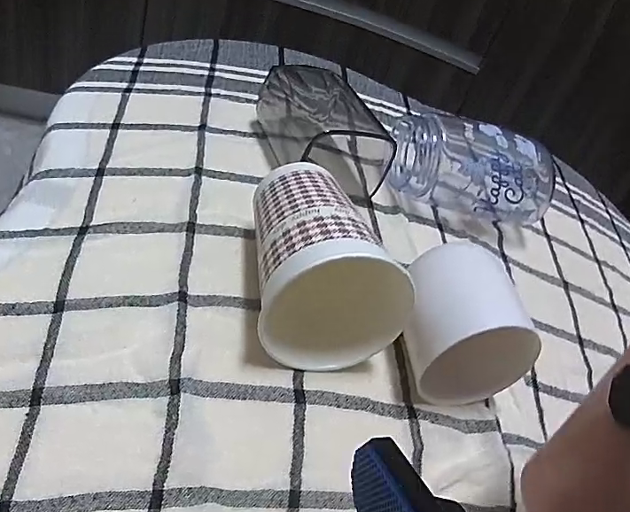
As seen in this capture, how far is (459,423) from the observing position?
27.5 centimetres

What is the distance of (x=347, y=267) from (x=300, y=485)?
3.76 inches

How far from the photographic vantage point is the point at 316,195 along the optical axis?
26.9cm

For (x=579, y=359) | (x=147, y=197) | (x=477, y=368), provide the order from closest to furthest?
(x=477, y=368) < (x=147, y=197) < (x=579, y=359)

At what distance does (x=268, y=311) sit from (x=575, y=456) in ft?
0.460

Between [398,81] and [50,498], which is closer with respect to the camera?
[50,498]

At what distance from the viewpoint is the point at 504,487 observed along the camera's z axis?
25.6cm

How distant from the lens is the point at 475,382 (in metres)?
0.270

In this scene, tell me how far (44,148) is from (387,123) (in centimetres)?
29.2

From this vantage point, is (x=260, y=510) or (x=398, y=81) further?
(x=398, y=81)

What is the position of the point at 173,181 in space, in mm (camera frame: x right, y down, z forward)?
(-86, -47, 327)

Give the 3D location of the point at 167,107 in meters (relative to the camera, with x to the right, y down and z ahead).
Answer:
(-0.106, -0.112, 0.385)

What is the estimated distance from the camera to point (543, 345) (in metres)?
0.350

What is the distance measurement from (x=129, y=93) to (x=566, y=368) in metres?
0.373

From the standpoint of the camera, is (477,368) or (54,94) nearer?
(477,368)

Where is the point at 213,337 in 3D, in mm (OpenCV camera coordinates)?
(-48, 40, 258)

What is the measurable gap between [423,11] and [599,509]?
86.8 cm

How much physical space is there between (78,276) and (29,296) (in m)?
0.027

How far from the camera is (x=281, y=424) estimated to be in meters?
0.239

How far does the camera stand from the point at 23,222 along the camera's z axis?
264 mm

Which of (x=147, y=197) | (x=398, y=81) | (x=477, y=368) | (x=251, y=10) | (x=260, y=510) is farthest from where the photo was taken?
(x=398, y=81)

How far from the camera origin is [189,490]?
0.659 ft

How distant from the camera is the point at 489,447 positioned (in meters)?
0.271
